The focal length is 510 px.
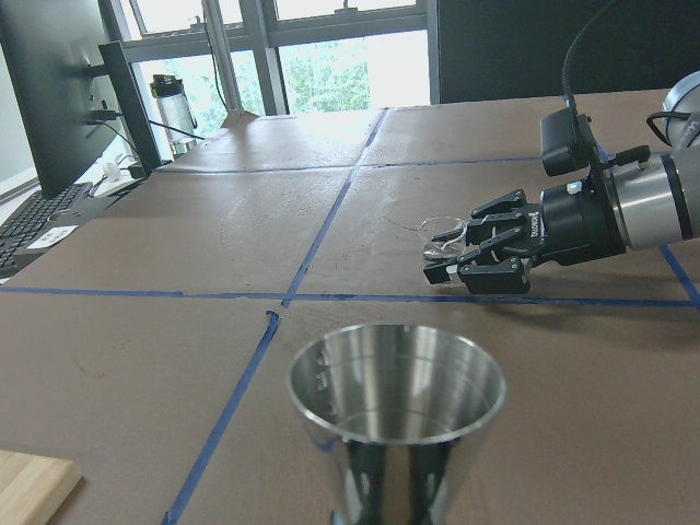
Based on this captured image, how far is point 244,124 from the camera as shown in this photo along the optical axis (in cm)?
123.5

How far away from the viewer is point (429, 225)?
2.179ft

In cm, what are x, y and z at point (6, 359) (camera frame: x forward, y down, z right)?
(51.7, 9.6, -35.2)

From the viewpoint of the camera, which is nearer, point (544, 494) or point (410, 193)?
point (544, 494)

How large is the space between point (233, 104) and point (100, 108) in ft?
1.056

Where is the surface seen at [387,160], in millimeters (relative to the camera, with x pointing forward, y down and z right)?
(898, -186, 66)

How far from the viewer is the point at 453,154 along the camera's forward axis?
2.905 feet

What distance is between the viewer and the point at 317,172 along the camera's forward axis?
35.01 inches

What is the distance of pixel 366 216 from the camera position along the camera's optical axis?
712mm

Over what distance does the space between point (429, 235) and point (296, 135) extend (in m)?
0.566

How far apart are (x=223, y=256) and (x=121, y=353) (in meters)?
0.194

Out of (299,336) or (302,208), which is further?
(302,208)

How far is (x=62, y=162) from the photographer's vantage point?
0.848 meters

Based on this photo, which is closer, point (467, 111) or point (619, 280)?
point (619, 280)

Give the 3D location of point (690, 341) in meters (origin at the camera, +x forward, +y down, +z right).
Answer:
(0.424, 0.064, 0.285)

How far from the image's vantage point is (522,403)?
15.36 inches

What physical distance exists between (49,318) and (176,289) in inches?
5.60

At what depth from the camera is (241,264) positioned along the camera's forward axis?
0.636m

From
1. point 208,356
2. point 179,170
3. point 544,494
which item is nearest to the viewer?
point 544,494

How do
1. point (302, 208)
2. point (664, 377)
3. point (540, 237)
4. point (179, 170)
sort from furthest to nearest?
point (179, 170), point (302, 208), point (540, 237), point (664, 377)

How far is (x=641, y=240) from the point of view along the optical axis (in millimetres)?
407

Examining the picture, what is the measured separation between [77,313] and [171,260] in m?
0.130

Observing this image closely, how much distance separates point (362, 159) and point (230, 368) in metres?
0.551
